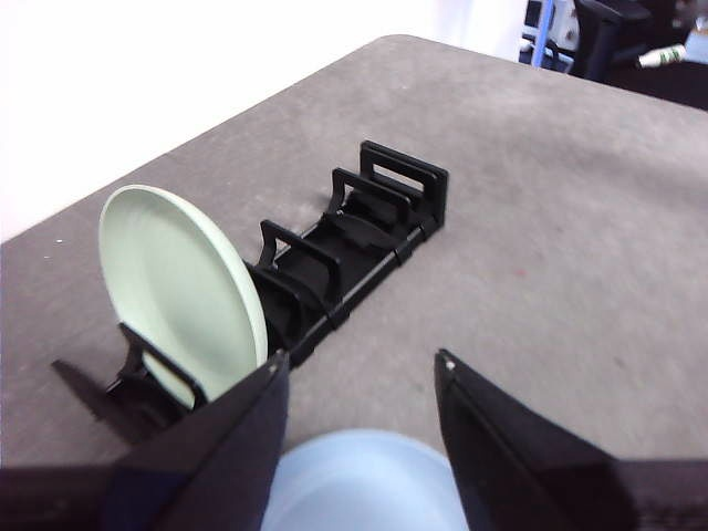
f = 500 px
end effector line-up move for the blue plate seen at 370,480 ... 6mm right, 222mm down
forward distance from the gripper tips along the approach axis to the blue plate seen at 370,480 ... 193mm
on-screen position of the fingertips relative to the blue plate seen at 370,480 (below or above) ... above
